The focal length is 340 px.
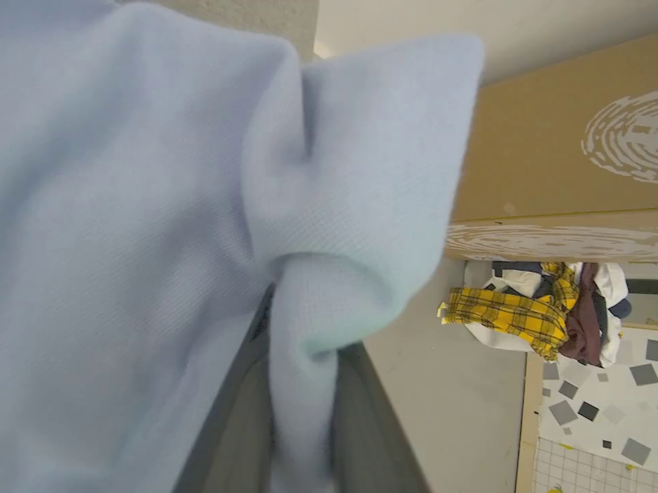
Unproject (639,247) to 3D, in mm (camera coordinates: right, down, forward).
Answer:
(571, 2, 642)

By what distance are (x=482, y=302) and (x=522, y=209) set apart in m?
0.624

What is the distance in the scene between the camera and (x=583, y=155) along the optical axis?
1.528 ft

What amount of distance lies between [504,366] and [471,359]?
0.324m

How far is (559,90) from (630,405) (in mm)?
1602

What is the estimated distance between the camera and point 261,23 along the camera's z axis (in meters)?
0.195

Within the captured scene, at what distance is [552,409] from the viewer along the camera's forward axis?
5.358ft

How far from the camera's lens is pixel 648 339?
57.38 inches

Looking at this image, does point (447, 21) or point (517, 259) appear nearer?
point (447, 21)

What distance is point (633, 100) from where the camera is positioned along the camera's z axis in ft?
1.411

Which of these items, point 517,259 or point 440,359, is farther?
point 440,359

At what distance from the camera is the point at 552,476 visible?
5.200 feet

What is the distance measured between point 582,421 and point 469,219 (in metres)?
1.561

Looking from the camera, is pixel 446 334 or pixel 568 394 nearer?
pixel 446 334

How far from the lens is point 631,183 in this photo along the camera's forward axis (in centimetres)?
42.5

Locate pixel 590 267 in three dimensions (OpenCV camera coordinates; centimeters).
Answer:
(77.4, 6.2, 104.1)

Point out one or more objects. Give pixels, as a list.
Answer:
- garment [72,206]

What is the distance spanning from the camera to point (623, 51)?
0.443m
